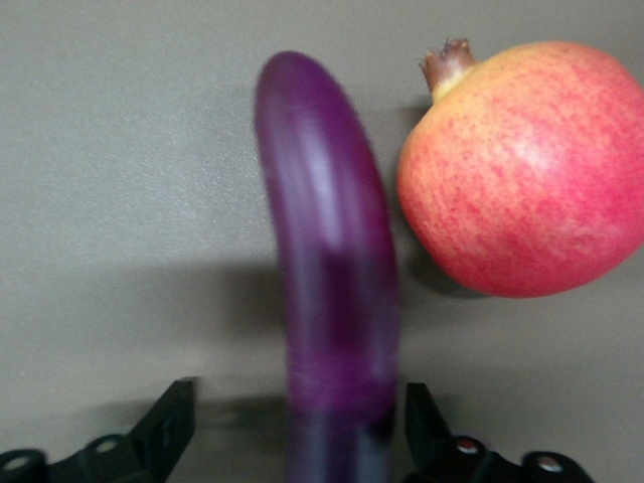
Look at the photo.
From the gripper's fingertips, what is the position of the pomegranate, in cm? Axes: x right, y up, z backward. (6.0, 8.2, 6.8)
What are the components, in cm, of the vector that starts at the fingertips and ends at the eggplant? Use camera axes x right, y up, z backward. (1.1, 5.4, 5.0)
